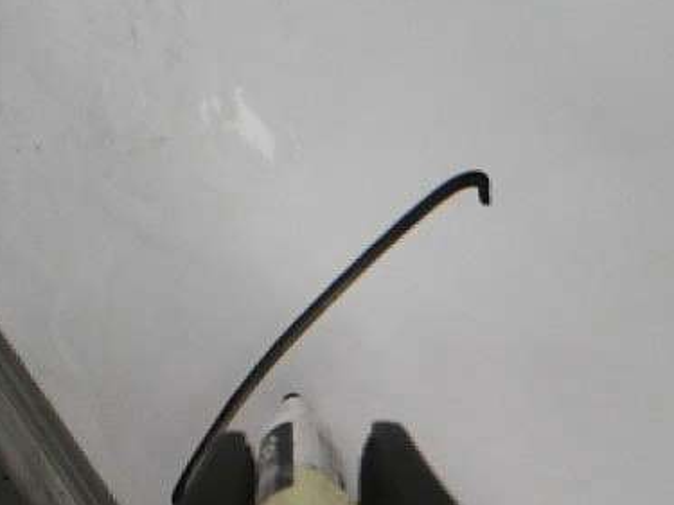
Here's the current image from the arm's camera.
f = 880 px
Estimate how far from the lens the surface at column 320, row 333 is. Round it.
20 centimetres

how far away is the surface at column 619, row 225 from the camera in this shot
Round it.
18 centimetres

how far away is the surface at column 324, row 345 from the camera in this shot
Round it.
20 centimetres

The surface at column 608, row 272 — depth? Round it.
18 centimetres

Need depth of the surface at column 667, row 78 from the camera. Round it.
18 centimetres

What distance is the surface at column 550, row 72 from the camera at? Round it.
18 centimetres

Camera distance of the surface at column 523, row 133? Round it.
19 centimetres

